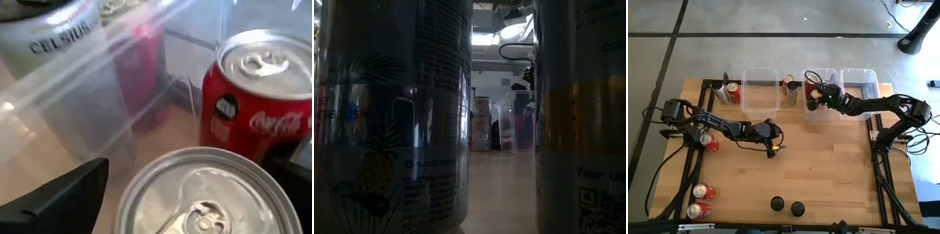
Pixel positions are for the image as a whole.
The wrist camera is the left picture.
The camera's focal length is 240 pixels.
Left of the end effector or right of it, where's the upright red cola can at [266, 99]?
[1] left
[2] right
[2]
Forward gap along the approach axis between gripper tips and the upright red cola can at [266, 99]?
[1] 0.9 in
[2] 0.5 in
[2]
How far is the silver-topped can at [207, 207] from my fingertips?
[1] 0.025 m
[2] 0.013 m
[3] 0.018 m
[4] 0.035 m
[4]
